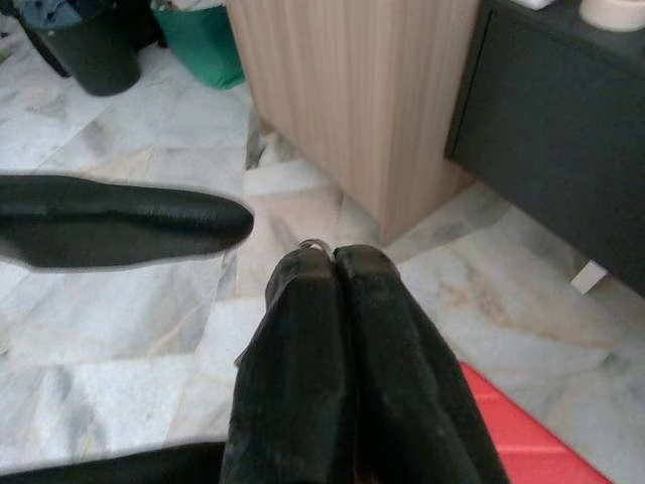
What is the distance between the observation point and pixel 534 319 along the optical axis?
890 millimetres

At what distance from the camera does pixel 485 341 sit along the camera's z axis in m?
0.874

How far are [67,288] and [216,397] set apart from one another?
525 millimetres

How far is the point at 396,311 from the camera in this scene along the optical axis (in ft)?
0.216

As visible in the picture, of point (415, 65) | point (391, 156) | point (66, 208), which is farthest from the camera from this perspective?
point (391, 156)

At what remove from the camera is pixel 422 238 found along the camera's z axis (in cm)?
103.0

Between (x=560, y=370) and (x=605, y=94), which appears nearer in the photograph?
(x=605, y=94)

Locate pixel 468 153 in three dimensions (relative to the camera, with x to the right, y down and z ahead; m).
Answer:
(0.305, -0.172, 0.826)

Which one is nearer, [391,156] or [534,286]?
[391,156]

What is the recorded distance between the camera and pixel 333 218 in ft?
3.578

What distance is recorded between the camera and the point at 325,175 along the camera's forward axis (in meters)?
1.175

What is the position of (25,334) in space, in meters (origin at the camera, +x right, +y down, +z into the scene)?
(-0.725, 0.238, 1.002)

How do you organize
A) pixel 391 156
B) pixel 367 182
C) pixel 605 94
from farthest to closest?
pixel 367 182 > pixel 391 156 > pixel 605 94

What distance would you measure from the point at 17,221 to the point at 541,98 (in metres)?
0.697

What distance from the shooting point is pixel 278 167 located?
1214 mm

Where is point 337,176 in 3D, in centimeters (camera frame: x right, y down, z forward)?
(4.5, -15.2, 101.7)

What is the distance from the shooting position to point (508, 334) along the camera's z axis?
87.8 centimetres

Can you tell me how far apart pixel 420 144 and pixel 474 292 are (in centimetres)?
37.4

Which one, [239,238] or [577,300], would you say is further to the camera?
[577,300]

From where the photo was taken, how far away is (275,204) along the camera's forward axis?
114.0 centimetres

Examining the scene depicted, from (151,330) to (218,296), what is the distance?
0.173m

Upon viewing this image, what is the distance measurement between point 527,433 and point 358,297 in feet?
1.393

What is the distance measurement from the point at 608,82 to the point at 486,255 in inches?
20.53
